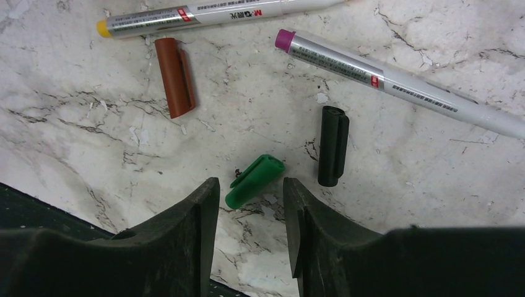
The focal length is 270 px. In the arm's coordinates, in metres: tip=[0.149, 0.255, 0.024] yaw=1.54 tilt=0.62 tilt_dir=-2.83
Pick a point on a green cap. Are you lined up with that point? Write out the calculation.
Green cap: at (267, 168)
Spot straight below the gripper: (254, 180)
Offset right in the image ~ 0.008 m
Offset up in the image ~ 0.008 m
Image right, in the arm's axes = (cos(yaw), sin(yaw)) = (cos(1.54), sin(1.54)) = (0.031, 1.000)
Image up, in the arm's axes = (-sin(yaw), cos(yaw)) = (-1.000, 0.031)
Move = offset right * image right + offset up * image up = 0.008 * (0.031, 1.000) + 0.008 * (-1.000, 0.031) = (-0.008, 0.008) m
Goal = tip + move = (0.149, 0.255) + (-0.008, 0.008) = (0.141, 0.263) m
Distance to move = sqrt((-0.008)**2 + 0.008**2) = 0.011 m
Lined up (within 0.02 m)? 0.011 < 0.02, so yes
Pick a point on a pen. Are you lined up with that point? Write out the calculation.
Pen: at (303, 46)
Spot straight below the gripper: (254, 180)
Offset right in the image ~ 0.026 m
Offset up in the image ~ 0.071 m
Image right, in the arm's axes = (cos(yaw), sin(yaw)) = (cos(1.54), sin(1.54)) = (0.031, 1.000)
Image up, in the arm's axes = (-sin(yaw), cos(yaw)) = (-1.000, 0.031)
Move = offset right * image right + offset up * image up = 0.026 * (0.031, 1.000) + 0.071 * (-1.000, 0.031) = (-0.070, 0.028) m
Goal = tip + move = (0.149, 0.255) + (-0.070, 0.028) = (0.079, 0.283) m
Distance to move = sqrt((-0.070)**2 + 0.028**2) = 0.075 m
Lined up (within 0.02 m)? 0.075 >= 0.02, so no
